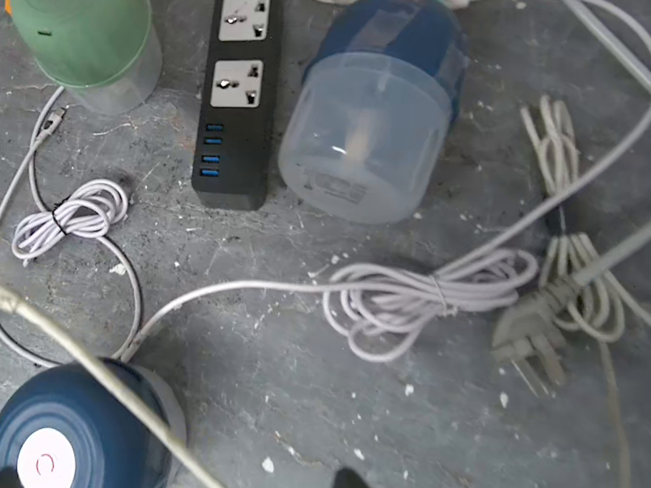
I wonder if the black power strip at pixel (x=237, y=95) is further away from the camera than point (x=319, y=127). Yes
the camera and point (x=52, y=47) less than 20 in apart? Yes
How far are the black power strip at pixel (x=237, y=95) and point (x=40, y=355) from each other, in inches? Number only. 9.1
depth of point (x=640, y=113)
I need it in inches. Number only. 14.4
What's the depth of point (x=40, y=355) in this frame, in inches? Number only. 12.6
